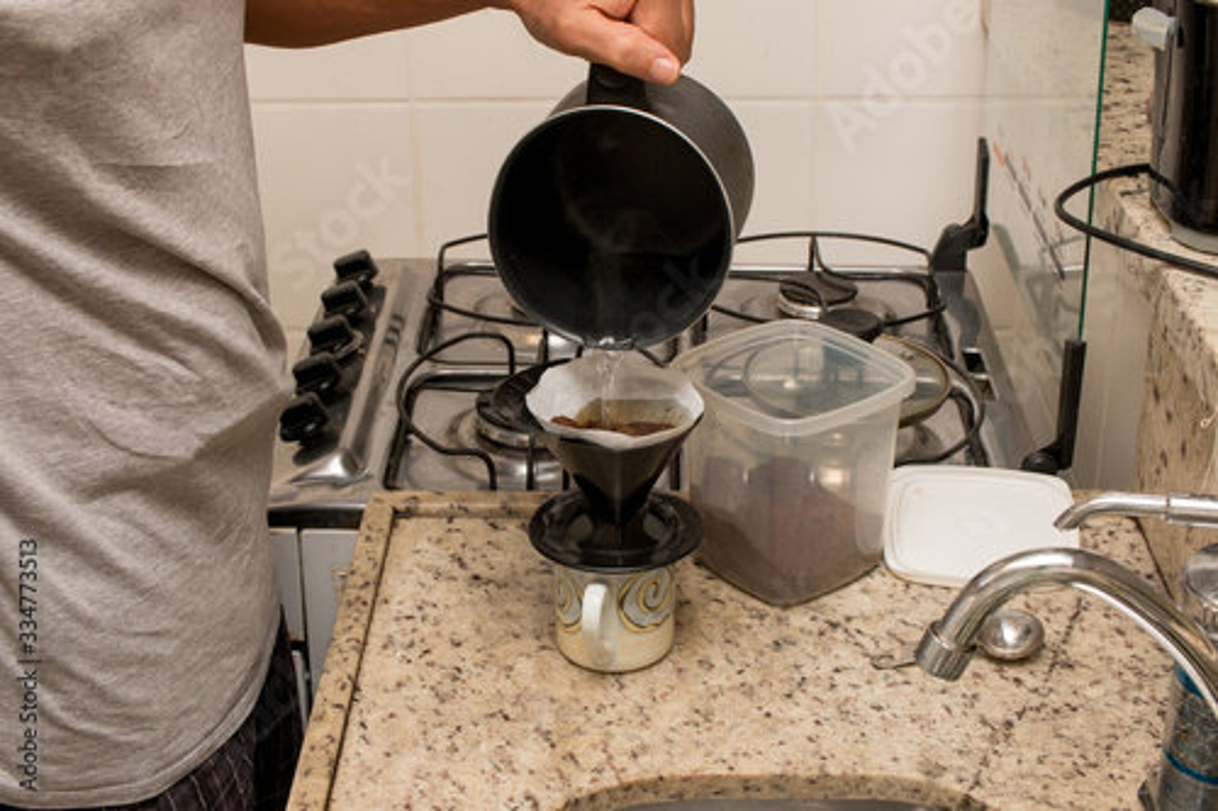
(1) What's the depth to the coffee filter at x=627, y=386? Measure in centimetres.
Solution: About 146.6 centimetres
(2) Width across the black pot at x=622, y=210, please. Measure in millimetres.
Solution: About 156 millimetres
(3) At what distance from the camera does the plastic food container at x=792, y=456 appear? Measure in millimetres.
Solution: About 1483 millimetres
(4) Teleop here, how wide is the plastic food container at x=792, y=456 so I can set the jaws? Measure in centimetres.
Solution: About 13.5 centimetres
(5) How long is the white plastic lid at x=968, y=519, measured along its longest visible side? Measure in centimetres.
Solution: About 13.2 centimetres
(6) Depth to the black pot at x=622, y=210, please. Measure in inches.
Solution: About 57.7 inches
